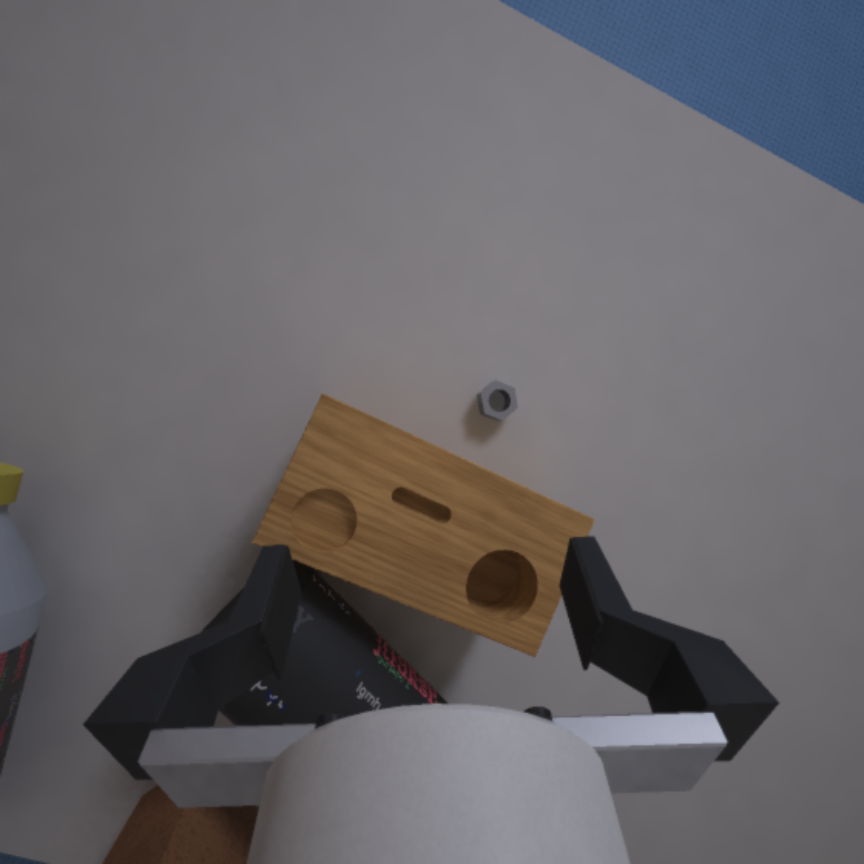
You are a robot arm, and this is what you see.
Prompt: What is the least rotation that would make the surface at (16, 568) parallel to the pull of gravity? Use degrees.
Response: 3

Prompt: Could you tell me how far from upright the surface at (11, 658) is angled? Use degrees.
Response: 8

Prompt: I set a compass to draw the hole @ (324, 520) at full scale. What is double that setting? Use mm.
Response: 26

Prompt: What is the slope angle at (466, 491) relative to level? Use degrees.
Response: 0

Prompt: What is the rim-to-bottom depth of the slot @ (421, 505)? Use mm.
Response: 8

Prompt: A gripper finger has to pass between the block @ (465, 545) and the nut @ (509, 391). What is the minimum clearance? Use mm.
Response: 28

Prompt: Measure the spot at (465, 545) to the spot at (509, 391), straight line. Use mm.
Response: 95

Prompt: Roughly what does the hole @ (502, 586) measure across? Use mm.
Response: 32

